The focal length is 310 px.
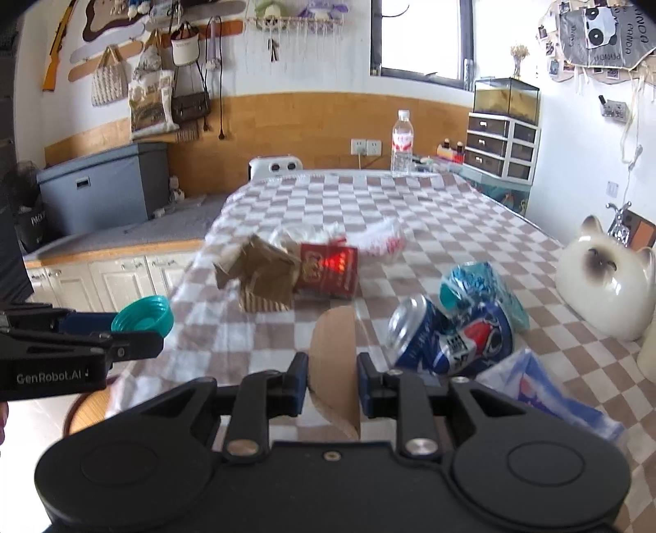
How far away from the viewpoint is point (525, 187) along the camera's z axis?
3.866 ft

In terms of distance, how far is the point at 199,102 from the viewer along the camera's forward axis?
1.236m

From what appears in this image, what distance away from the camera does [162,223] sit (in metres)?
1.193

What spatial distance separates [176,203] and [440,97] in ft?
5.215

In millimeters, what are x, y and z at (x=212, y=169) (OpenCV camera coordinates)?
(-661, -625, 1482)

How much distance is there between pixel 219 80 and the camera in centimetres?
124.1

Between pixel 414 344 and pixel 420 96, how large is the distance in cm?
169.4

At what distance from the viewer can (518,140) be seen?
1.055 m

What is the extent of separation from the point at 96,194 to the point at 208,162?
0.632 metres

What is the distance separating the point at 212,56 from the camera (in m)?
1.156

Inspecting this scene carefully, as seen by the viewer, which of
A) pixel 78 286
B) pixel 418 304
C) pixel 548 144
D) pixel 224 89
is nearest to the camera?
pixel 418 304

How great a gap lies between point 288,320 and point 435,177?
700 mm

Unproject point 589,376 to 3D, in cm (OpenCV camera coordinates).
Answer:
(25.2, 9.1, 21.3)

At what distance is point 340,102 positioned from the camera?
55.39 inches

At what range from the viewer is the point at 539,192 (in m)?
1.135

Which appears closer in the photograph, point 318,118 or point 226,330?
point 226,330

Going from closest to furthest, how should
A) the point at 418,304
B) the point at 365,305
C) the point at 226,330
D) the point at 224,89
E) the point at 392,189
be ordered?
the point at 418,304 < the point at 226,330 < the point at 365,305 < the point at 392,189 < the point at 224,89

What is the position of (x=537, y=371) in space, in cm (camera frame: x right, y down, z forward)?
(12.7, 5.4, 15.5)

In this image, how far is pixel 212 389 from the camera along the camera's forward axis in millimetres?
84

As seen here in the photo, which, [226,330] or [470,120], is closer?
[226,330]

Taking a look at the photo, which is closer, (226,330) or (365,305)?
(226,330)

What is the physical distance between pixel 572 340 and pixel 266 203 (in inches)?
24.30

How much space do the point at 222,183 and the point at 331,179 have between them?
1001mm
